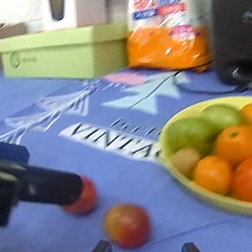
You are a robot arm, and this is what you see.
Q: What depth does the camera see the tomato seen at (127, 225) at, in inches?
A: 7.1in
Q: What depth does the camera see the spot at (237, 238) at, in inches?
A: 7.1in
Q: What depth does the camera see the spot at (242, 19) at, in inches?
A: 15.1in
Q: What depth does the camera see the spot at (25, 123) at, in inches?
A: 15.4in
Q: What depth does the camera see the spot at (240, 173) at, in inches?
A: 8.2in
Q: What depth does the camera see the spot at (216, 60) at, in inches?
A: 17.4in
